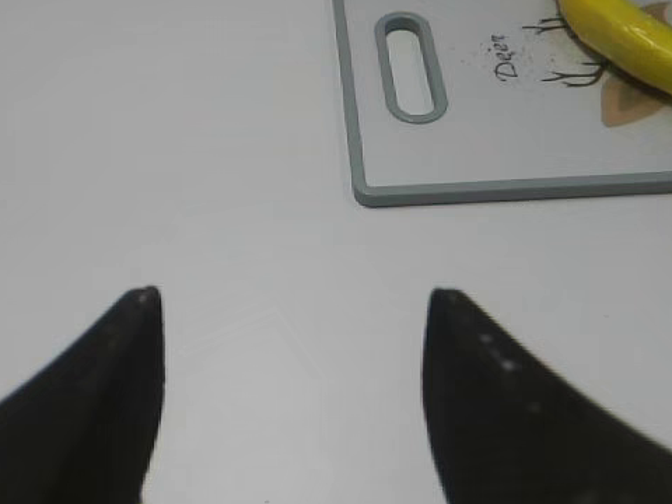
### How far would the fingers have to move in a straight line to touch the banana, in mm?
398 mm

